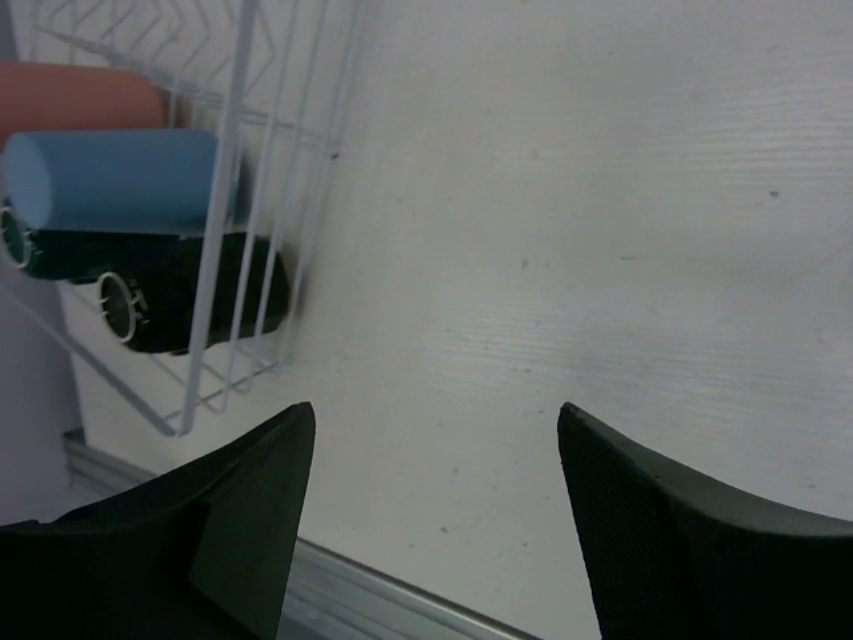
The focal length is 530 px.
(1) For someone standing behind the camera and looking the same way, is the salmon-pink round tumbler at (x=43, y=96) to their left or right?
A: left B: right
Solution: A
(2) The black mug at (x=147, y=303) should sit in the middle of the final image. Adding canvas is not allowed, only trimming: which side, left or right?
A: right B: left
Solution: A
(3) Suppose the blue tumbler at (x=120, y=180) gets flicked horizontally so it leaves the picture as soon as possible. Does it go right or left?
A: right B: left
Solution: B
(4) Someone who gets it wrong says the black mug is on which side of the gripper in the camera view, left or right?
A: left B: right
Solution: B
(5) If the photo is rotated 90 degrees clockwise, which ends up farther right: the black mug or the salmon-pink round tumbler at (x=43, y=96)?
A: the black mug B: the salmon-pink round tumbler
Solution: B
